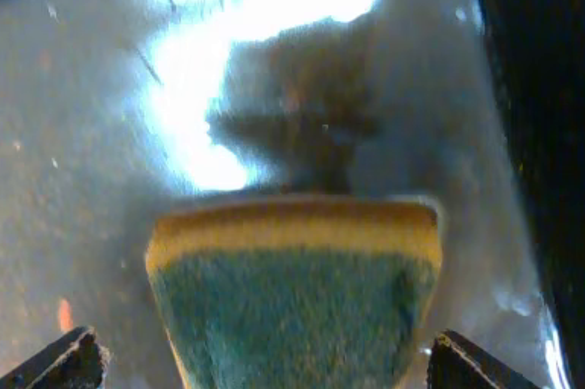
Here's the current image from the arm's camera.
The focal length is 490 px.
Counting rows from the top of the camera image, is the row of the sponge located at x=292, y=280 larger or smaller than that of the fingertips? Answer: Smaller.
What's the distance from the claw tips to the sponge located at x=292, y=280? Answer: Around 0.025 m.
